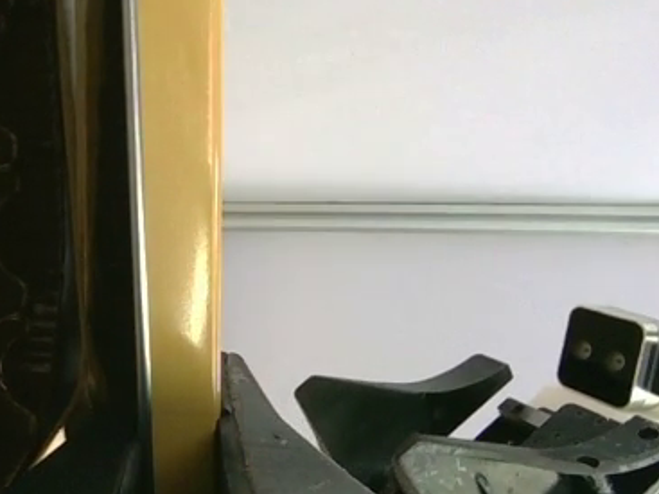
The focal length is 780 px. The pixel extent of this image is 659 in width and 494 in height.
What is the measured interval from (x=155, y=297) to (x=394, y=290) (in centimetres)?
84.2

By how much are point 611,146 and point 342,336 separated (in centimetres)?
35.0

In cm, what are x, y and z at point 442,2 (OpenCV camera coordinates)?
(9.3, -21.0, 70.1)

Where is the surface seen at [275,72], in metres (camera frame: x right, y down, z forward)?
(-0.056, -0.171, 0.771)

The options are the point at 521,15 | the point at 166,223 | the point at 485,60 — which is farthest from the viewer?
the point at 485,60

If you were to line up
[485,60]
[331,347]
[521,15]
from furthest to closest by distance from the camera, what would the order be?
[331,347]
[485,60]
[521,15]

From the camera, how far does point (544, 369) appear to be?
3.022 feet

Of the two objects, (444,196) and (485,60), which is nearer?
(485,60)

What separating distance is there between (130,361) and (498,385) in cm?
31.8

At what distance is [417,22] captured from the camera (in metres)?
0.719

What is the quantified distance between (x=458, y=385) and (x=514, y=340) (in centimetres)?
56.5

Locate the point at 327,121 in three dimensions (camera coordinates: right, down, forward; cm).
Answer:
(-0.6, -13.3, 84.4)

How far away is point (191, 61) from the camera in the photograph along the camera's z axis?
9.1cm

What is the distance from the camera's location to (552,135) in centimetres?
87.1

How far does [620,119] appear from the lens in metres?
0.849

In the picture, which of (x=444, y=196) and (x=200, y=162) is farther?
(x=444, y=196)

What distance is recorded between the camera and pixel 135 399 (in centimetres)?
9.7

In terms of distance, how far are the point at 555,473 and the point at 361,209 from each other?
0.667 metres

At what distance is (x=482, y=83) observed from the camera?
79.4 cm

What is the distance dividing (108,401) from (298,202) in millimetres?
862

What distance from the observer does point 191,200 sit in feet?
0.309

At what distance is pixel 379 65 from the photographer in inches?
30.25

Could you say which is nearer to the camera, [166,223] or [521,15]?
[166,223]
